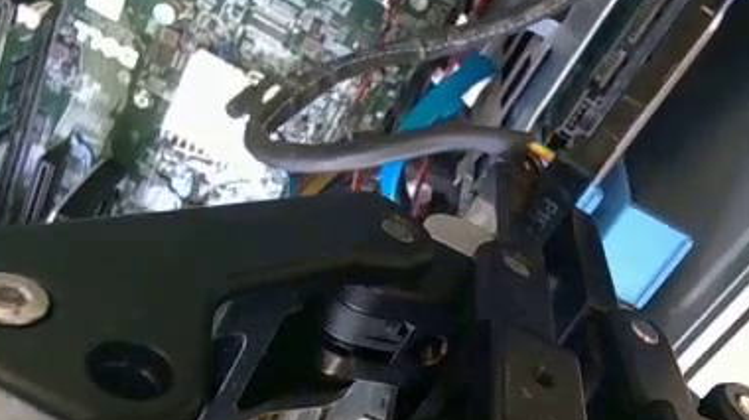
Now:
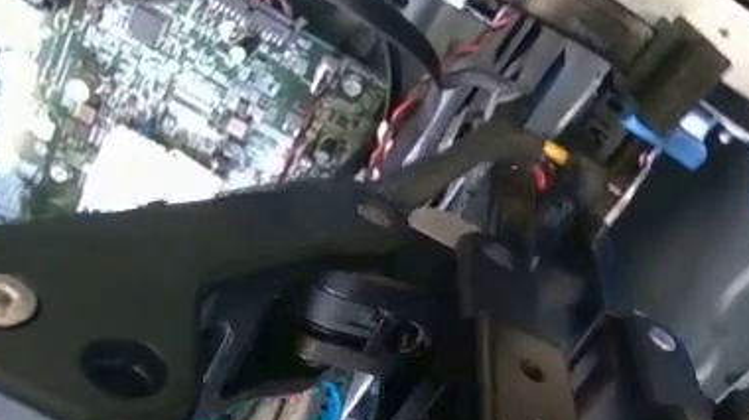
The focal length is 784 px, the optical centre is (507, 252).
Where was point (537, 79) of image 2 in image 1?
out of view
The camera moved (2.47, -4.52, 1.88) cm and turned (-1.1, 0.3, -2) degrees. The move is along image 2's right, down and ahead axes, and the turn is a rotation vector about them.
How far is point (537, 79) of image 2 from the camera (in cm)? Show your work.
Match in image 1: out of view, so can't triangulate
Depth by eye ≈ 18.1 cm
